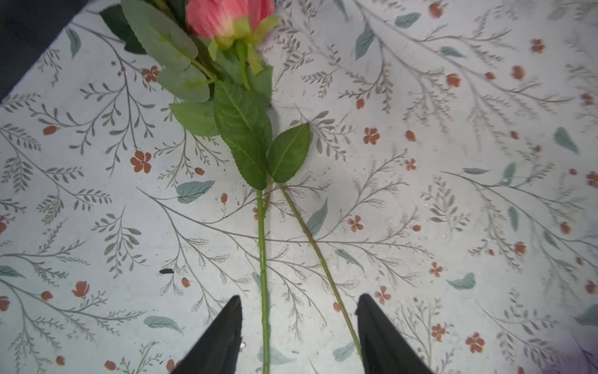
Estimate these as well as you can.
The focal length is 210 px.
Q1. A curtain is raised over the photo from its bottom edge. Which of the leaf @ (190,190) or the thicker light-green stem @ (266,322) gets covered first?
A1. the thicker light-green stem

Q2. Relative to the leaf @ (190,190), is steering to the right a move away from or toward it?
A2. away from

